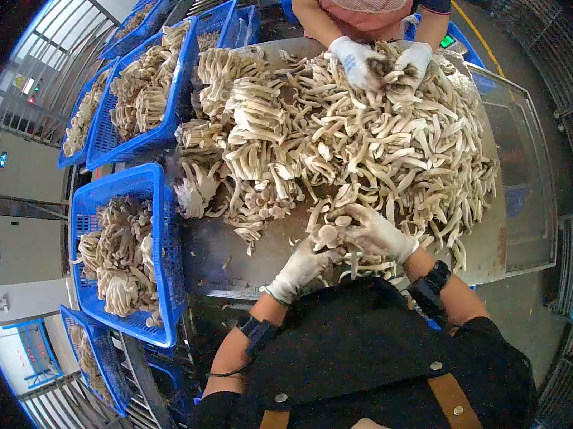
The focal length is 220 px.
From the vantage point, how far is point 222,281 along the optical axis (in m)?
0.592

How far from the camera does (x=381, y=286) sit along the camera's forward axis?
0.463m

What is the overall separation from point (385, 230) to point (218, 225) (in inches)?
17.45

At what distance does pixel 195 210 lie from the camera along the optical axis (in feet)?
1.887

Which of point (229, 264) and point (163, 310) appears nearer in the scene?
point (163, 310)

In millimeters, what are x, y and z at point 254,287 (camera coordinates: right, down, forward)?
(-89, 197, 573)

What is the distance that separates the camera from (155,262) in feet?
1.459

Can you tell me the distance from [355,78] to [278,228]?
42.3cm

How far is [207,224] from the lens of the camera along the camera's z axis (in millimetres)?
606

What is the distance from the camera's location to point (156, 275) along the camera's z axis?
1.441 ft

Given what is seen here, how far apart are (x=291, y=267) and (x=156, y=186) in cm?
37.1

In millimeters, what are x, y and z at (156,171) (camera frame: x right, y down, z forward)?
(-323, -107, 471)

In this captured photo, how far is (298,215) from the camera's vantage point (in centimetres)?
56.5

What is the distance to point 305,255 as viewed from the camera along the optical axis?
1.256 ft

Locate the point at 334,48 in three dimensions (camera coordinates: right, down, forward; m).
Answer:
(0.105, -0.401, 0.407)

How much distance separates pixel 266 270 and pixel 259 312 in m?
0.217

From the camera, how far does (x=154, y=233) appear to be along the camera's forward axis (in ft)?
1.495

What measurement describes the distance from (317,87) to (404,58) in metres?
0.279

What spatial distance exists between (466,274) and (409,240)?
37.9cm
